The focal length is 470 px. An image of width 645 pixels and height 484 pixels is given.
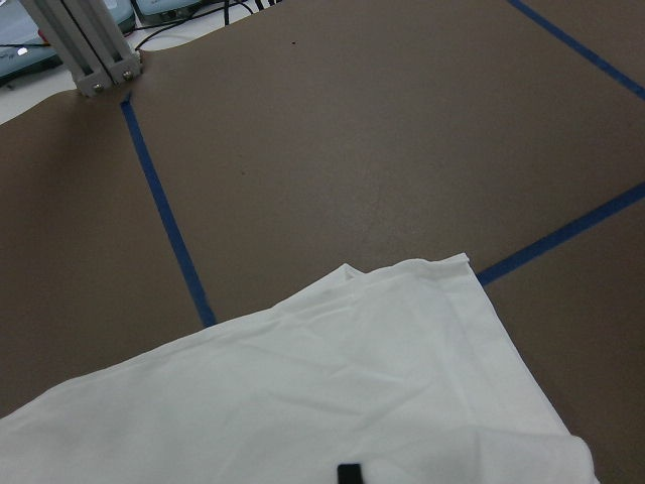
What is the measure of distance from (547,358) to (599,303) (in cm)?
5.3

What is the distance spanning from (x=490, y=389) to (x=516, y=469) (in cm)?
4.5

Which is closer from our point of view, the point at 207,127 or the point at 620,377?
the point at 620,377

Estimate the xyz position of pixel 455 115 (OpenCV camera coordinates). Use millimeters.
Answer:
(114, -109, 406)

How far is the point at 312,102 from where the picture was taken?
44.3cm

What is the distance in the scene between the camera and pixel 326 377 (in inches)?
11.73

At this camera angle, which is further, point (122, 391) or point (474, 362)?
point (122, 391)

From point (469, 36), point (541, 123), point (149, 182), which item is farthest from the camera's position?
point (469, 36)

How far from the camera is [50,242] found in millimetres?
399

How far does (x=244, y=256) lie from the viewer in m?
0.362

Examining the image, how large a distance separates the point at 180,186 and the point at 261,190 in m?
0.075

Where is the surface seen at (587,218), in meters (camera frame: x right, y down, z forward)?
(0.189, -0.016, 0.334)

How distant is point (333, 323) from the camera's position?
1.039 ft

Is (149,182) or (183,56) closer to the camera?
(149,182)

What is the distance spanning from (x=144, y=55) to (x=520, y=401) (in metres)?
0.497

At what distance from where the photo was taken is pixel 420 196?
0.367m

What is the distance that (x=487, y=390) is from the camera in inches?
11.00

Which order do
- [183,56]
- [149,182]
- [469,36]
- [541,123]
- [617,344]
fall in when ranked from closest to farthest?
[617,344], [541,123], [149,182], [469,36], [183,56]

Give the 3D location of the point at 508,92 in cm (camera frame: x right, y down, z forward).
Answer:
(16.3, -13.1, 41.2)

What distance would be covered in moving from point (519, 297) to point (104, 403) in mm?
285

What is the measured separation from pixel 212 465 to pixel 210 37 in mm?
440

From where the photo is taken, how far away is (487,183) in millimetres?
364

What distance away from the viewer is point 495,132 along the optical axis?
390 millimetres
